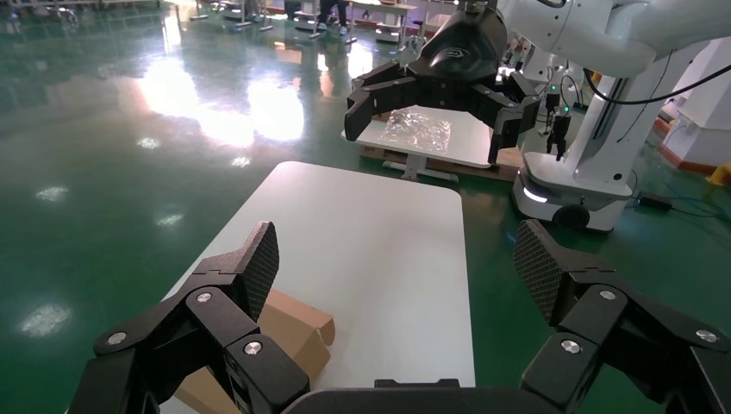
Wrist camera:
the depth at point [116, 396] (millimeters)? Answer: 76
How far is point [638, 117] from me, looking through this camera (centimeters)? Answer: 50.7
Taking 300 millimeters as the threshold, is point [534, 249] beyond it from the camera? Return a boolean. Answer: false
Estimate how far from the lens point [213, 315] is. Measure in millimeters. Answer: 99
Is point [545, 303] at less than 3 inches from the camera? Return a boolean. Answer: false
